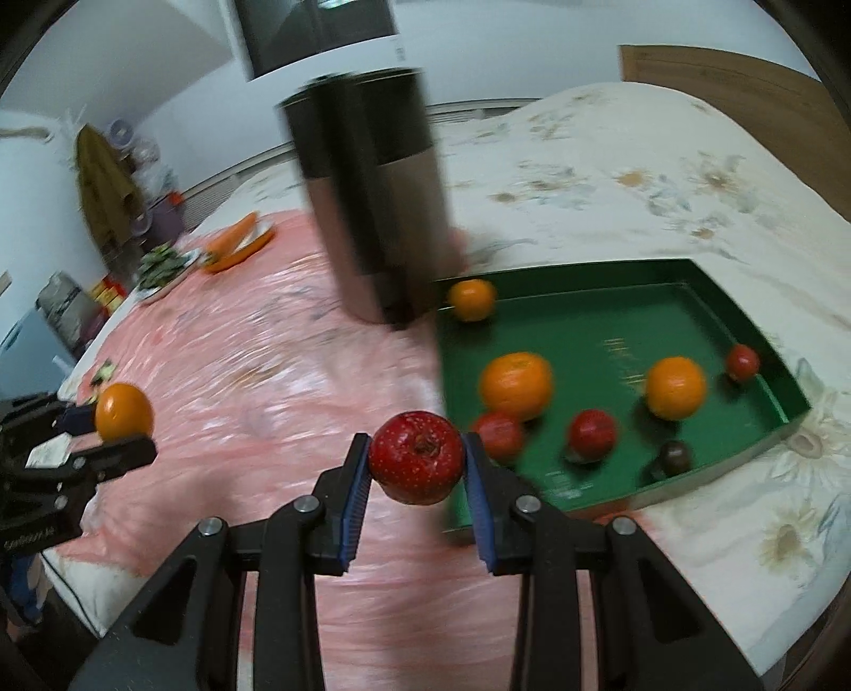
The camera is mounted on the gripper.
Operator: Check whether the red apple measures more than 8 cm from side to side. Reply YES or NO.
Robot: NO
Operator: Which is nearest the camera out of the red apple and the green tray?
Robot: red apple
